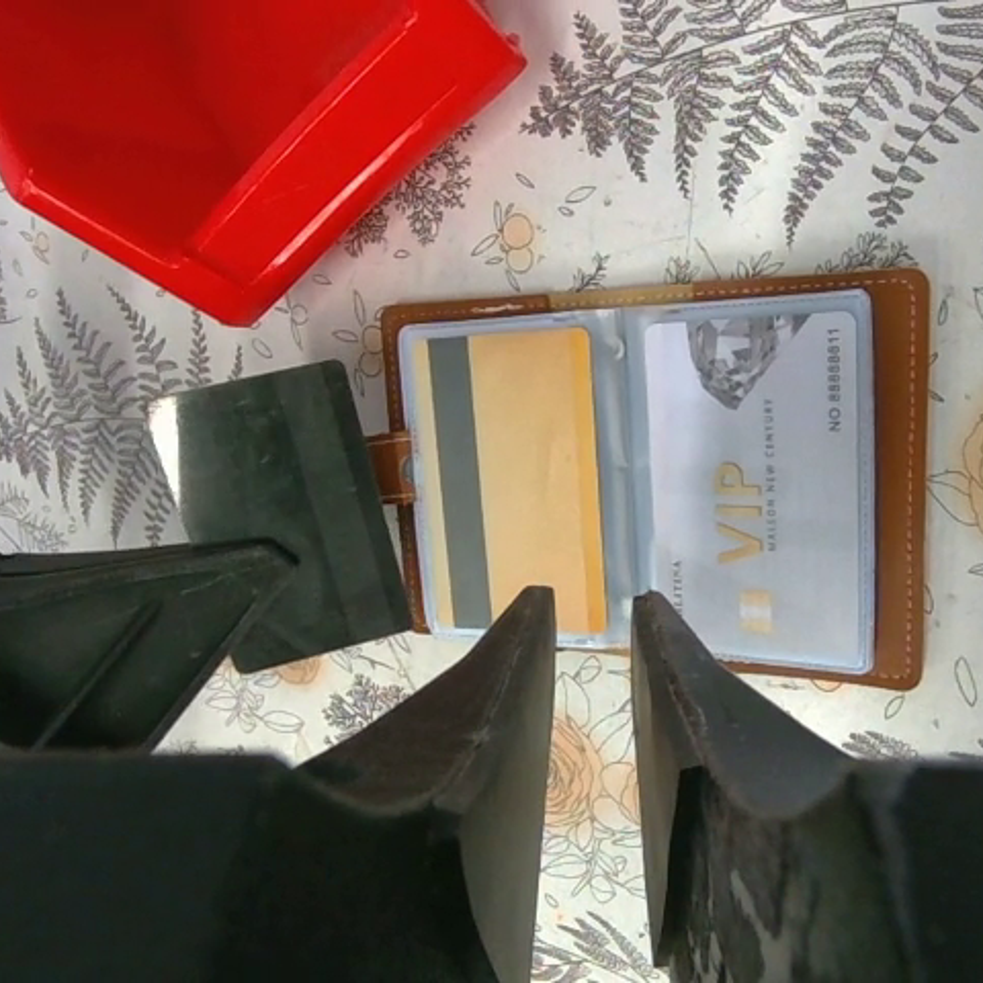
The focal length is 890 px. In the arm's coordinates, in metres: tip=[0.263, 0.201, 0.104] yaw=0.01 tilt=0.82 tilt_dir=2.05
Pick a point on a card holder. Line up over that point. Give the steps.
Card holder: pixel (627, 431)
Where the gripper would land: (743, 520)
Gap right in the picture: about -0.032 m
Gap up in the picture: about 0.022 m
Picture right, in the arm's axes = (cos(yaw), sin(yaw)) = (cos(0.01), sin(0.01)) = (1.000, 0.010)
Picture up, in the arm's axes = (-sin(yaw), cos(yaw)) = (-0.010, 1.000)
Move = gap right * picture right + gap up * picture up = -0.032 * (1.000, 0.010) + 0.022 * (-0.010, 1.000) = (-0.032, 0.022) m
Goal = tip + move = (0.263, 0.201) + (-0.032, 0.022) = (0.231, 0.223) m
Distance to move = sqrt((-0.032)^2 + 0.022^2) = 0.039 m
Lined up before the move (within 0.02 m)? 0.039 >= 0.02, so no
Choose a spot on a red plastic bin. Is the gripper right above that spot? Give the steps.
Red plastic bin: pixel (199, 127)
Where the gripper would land: (743, 520)
Gap right in the picture: about -0.179 m
Gap up in the picture: about 0.115 m
Picture right, in the arm's axes = (cos(yaw), sin(yaw)) = (cos(0.01), sin(0.01)) = (1.000, 0.010)
Picture up, in the arm's axes = (-sin(yaw), cos(yaw)) = (-0.010, 1.000)
Move = gap right * picture right + gap up * picture up = -0.179 * (1.000, 0.010) + 0.115 * (-0.010, 1.000) = (-0.180, 0.113) m
Goal = tip + move = (0.263, 0.201) + (-0.180, 0.113) = (0.083, 0.314) m
Distance to move = sqrt((-0.180)^2 + 0.113^2) = 0.213 m
Lined up (within 0.02 m)? 0.213 >= 0.02, so no
